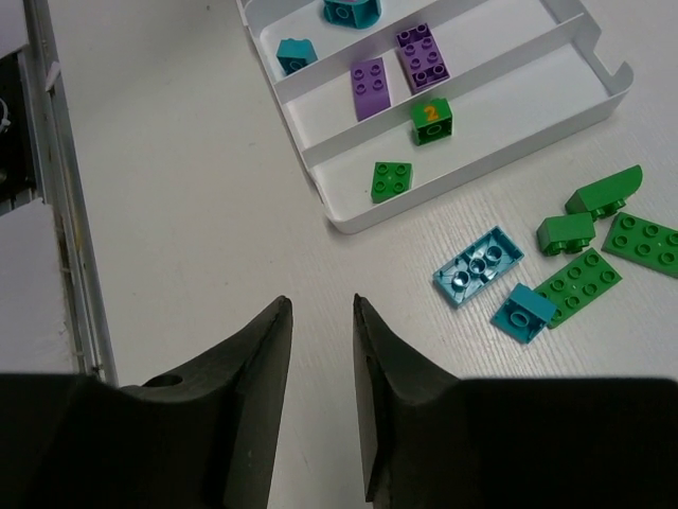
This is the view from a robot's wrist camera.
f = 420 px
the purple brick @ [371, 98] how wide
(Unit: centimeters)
3.1 centimeters
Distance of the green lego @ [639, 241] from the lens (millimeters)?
310 millimeters
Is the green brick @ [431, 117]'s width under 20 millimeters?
No
